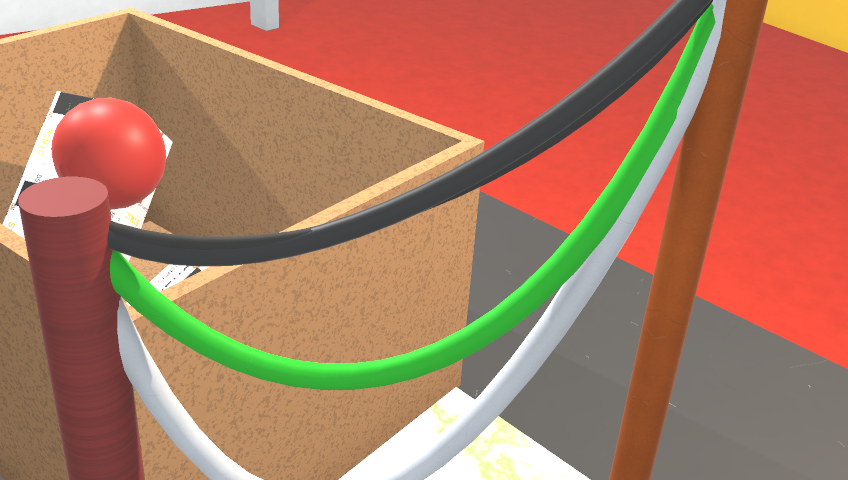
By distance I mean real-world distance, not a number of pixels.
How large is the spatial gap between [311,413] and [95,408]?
0.957 feet

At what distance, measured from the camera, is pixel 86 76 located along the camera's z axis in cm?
85.2

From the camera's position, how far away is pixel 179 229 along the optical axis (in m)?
0.944

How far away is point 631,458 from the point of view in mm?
381

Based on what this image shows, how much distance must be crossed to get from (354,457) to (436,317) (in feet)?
0.386

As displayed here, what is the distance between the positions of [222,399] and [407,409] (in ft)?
0.695

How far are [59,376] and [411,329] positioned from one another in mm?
373

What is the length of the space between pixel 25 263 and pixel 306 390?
189 mm

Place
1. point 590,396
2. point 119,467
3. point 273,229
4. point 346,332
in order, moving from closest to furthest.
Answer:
point 119,467 < point 346,332 < point 590,396 < point 273,229

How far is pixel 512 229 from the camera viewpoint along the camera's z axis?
39.67 inches

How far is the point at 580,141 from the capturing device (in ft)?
10.313

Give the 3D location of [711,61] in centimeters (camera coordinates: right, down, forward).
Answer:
(9.0, -5.6, 29.7)

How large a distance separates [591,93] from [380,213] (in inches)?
3.11

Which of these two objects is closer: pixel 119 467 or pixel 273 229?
pixel 119 467

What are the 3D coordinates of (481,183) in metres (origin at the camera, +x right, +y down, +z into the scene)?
(0.019, -0.019, 0.316)

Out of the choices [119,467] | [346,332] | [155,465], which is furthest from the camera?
[346,332]

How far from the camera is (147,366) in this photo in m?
0.344

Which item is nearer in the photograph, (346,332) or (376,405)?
(346,332)

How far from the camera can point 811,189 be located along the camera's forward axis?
2.937 m

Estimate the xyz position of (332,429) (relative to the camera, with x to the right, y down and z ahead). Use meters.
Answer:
(-0.062, 0.129, 0.650)

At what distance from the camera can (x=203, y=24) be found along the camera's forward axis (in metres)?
3.923

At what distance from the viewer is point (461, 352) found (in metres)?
0.349
